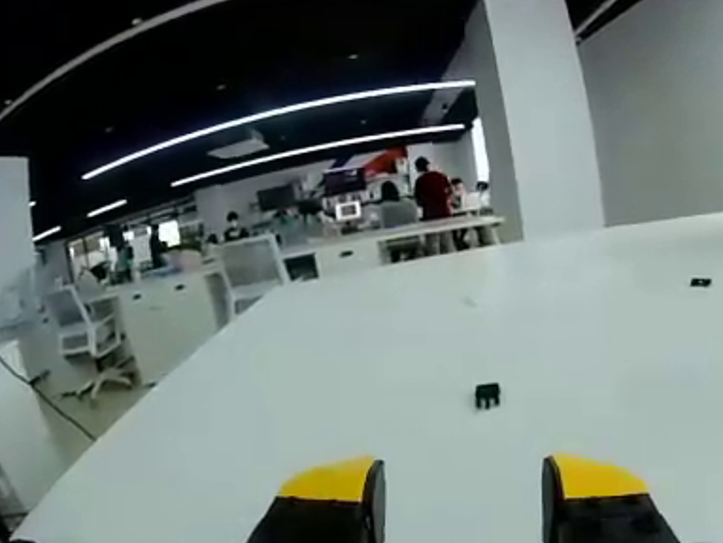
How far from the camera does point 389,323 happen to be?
0.533 meters

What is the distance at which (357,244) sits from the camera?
2.566m

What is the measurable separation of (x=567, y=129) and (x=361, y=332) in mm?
3001

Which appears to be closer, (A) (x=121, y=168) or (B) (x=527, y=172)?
(B) (x=527, y=172)

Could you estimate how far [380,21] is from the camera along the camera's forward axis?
10.782 feet

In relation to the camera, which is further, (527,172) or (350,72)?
(350,72)

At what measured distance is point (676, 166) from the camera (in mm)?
2524

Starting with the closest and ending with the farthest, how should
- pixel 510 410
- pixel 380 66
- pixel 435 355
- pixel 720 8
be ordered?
1. pixel 510 410
2. pixel 435 355
3. pixel 720 8
4. pixel 380 66

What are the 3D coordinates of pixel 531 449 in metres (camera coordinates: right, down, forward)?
(0.103, 0.115, 0.220)

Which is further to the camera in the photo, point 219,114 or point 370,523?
point 219,114

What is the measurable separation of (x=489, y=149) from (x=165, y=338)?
3.036 meters

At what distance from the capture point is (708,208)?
2234 millimetres

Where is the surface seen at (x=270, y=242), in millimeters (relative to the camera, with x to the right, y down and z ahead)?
(-579, -182, 2497)

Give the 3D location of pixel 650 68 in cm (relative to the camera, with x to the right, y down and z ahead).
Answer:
(244.7, -187.6, 253.5)

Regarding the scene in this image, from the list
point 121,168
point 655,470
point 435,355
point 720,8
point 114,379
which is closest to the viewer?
point 655,470

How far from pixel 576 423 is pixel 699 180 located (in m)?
3.333

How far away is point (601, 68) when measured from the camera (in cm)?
325.9

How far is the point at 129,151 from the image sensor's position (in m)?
4.769

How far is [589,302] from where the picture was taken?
448 millimetres

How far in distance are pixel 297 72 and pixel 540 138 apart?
9.254 feet

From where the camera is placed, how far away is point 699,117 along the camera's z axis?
6.946 ft

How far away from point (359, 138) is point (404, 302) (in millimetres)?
4960

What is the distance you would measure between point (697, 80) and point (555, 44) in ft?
4.012
